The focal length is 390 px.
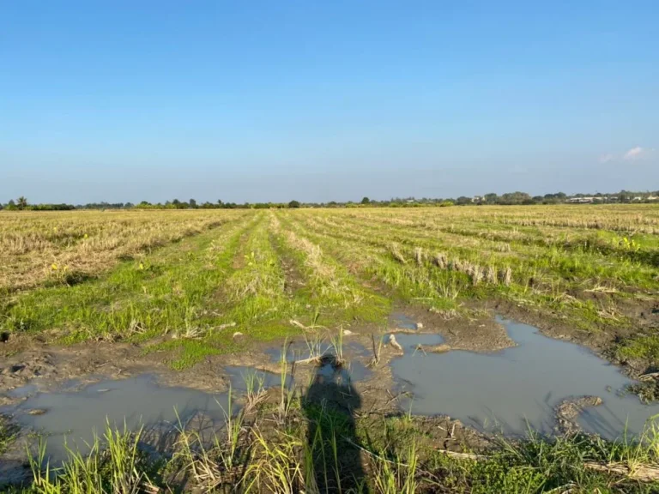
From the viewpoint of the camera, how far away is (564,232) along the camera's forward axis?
17359mm

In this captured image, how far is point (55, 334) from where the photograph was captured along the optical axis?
6.39 metres

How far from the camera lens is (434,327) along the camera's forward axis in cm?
714

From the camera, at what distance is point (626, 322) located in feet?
22.5

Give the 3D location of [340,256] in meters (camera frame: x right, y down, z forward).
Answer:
(0.40, 0.37, 14.62)

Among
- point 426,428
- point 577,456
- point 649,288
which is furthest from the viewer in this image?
point 649,288

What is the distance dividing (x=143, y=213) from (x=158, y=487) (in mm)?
63231

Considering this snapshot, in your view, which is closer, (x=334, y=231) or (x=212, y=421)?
(x=212, y=421)

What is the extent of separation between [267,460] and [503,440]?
6.88ft

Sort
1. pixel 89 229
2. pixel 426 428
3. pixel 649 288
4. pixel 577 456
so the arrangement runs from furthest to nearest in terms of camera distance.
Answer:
pixel 89 229 → pixel 649 288 → pixel 426 428 → pixel 577 456

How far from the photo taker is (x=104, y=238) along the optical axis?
1798 cm

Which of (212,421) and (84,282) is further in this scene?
(84,282)

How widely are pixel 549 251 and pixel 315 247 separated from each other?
828 cm

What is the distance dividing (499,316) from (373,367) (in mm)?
3697

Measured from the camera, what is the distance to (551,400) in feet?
14.6

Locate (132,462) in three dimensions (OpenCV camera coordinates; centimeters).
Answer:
(-148, 162, 293)

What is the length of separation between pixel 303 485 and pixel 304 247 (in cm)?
1341

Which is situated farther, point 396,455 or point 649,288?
point 649,288

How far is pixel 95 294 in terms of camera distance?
337 inches

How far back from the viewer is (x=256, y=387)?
15.6 feet

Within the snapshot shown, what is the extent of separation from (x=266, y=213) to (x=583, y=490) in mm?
66142

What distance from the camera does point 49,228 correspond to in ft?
78.3

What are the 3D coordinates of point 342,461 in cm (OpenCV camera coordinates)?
(11, 182, 331)
